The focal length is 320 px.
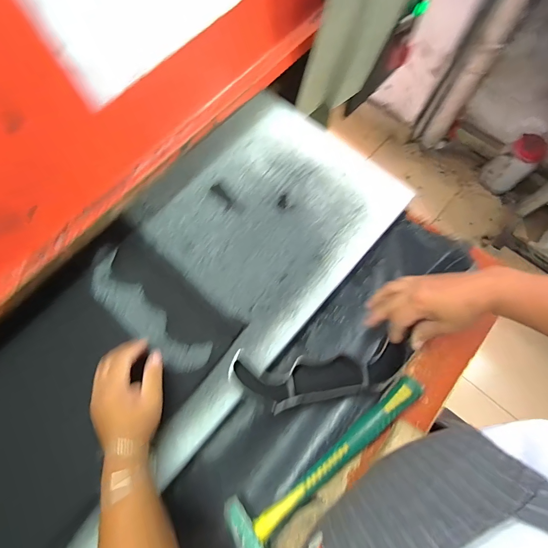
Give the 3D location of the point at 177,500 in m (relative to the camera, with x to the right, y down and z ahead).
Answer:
(-0.127, 0.298, 0.421)

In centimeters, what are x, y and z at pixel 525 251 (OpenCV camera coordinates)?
(129.6, -11.8, 164.8)

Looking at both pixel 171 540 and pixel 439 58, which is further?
pixel 439 58

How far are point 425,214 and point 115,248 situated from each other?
5.620ft

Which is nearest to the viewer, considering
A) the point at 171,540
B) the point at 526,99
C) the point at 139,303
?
the point at 171,540

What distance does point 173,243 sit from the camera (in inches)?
20.27

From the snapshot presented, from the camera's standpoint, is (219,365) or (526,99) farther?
(526,99)

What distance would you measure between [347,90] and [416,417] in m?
0.64

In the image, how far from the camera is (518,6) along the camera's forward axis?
120.4 centimetres

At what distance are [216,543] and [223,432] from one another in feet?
0.41

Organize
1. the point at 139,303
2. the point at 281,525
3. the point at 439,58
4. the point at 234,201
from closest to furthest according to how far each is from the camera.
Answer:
1. the point at 281,525
2. the point at 139,303
3. the point at 234,201
4. the point at 439,58

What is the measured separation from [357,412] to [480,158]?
6.568ft

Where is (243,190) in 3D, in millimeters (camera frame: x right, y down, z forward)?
(-53, -142, 546)

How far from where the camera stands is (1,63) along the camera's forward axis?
0.28 meters

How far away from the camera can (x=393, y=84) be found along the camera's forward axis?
1.70m

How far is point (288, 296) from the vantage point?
48.5 cm

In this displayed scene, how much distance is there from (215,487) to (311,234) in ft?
1.28

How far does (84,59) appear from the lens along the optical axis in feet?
1.05

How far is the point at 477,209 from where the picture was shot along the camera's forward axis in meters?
1.75

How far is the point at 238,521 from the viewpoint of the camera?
390 mm

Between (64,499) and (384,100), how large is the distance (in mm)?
2092

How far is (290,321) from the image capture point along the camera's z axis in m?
0.47

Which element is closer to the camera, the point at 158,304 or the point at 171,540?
the point at 171,540
